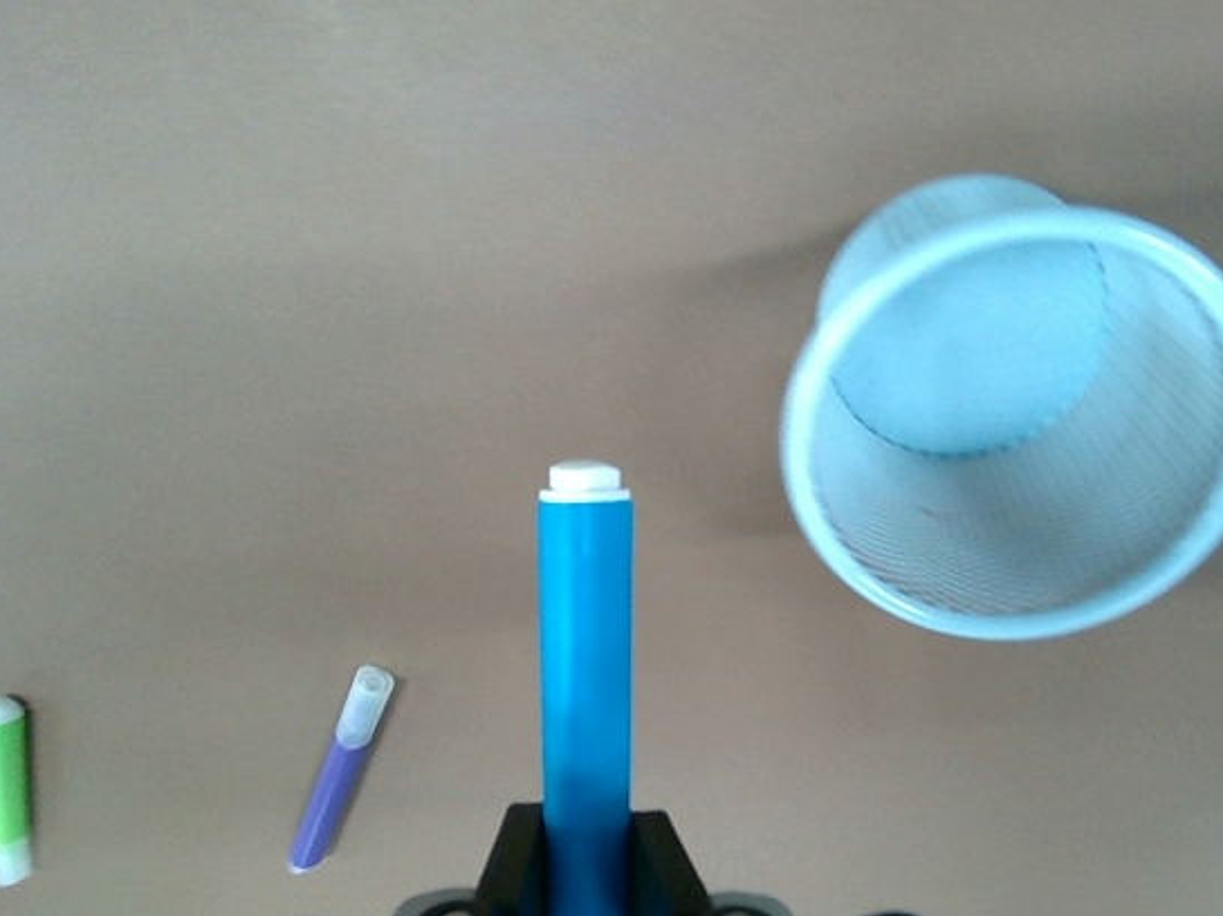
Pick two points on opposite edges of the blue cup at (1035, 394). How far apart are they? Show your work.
Actual size ≈ 9.0 cm
Endpoints: (956, 634), (1098, 208)
Size in pixels = √((1098 - 956)² + (634 - 208)²) = 449 px
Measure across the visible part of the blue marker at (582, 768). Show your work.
Actual size ≈ 1.4 cm
Endpoints: (544, 768), (629, 768)
Size in pixels = 629 - 544 = 85 px
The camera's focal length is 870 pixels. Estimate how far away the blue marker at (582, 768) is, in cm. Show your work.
Distance from the camera = focal length × actual size / size in pixels = 870 × 1.4 / 85 = 14.3 cm
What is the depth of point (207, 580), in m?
0.354
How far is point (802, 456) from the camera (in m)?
0.181
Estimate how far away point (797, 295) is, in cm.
26.1
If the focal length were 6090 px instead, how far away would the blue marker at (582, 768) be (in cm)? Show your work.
Distance from the camera = focal length × actual size / size in pixels = 6090 × 1.4 / 85 = 100.3 cm
